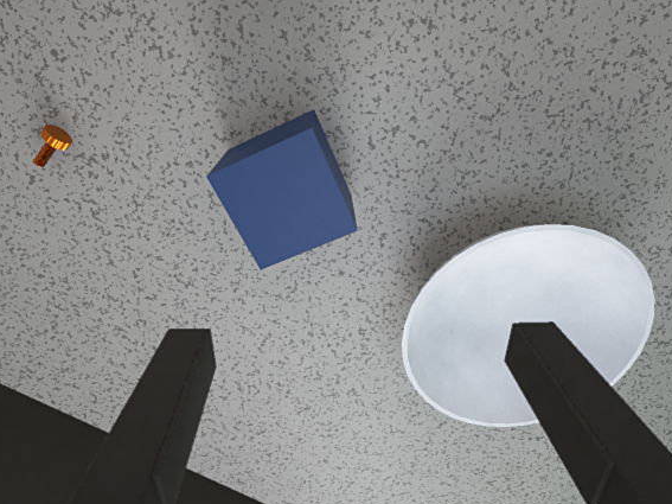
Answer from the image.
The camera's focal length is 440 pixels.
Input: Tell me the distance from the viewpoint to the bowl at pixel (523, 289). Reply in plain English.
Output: It's 290 millimetres away.
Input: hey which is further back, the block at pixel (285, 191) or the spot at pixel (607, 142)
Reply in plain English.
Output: Probably the spot at pixel (607, 142).
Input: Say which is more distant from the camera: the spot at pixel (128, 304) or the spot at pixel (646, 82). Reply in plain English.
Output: The spot at pixel (128, 304) lies farther out.
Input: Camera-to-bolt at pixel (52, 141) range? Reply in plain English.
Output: Looks like 231 millimetres.
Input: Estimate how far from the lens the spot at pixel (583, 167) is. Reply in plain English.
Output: Roughly 260 millimetres.
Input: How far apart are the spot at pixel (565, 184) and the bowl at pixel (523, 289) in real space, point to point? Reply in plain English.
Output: Somewhere around 70 millimetres.
